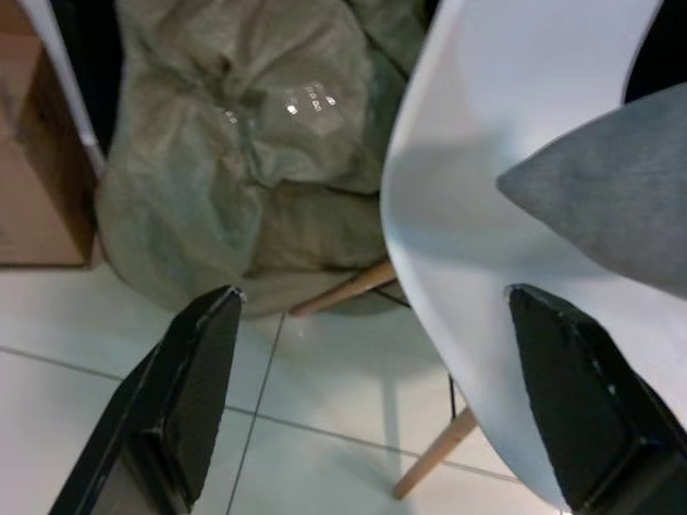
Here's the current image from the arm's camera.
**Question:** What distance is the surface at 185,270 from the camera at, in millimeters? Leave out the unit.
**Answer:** 620

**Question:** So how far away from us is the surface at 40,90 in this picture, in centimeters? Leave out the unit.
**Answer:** 55.7

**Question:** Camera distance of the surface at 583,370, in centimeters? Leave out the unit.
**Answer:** 8.0

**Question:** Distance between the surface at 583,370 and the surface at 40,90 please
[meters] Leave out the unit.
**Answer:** 0.673

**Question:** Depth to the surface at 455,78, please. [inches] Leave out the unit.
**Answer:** 15.4

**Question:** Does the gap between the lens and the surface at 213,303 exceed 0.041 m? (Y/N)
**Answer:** Y

